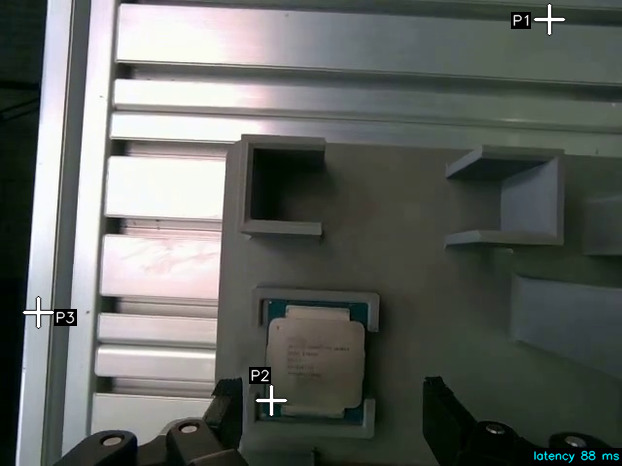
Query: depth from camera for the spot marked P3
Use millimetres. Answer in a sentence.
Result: From where the picture was taken, the spot marked P3 is about 192 millimeters away.
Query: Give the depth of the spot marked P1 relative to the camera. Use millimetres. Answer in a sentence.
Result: The spot marked P1 is at a depth of 199 millimeters.
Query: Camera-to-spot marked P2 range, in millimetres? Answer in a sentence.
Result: The spot marked P2 has a depth from the camera of 169 millimeters.
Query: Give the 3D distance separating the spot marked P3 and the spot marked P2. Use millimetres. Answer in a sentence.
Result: The distance separating the spot marked P3 and the spot marked P2 is roughly 127 millimeters.
